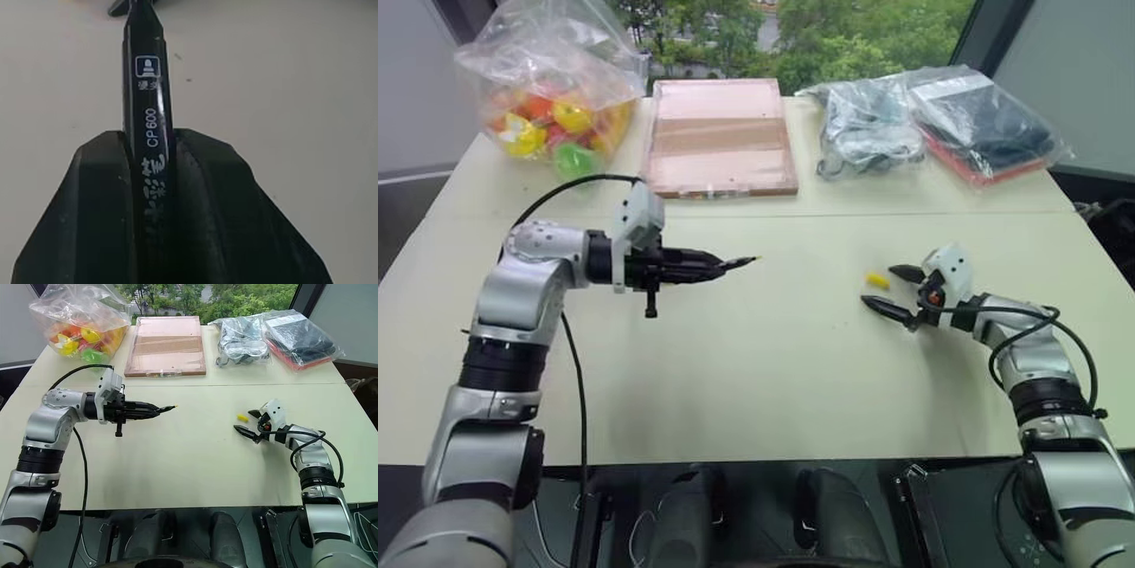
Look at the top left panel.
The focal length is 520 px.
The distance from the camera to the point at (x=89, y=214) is 2.6 in.
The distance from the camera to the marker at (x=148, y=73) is 4.0 in.
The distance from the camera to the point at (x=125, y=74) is 4.1 in.
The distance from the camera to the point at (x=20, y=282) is 2.5 in.
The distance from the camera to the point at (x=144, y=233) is 3.2 in.
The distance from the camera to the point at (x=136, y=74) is 4.0 in.
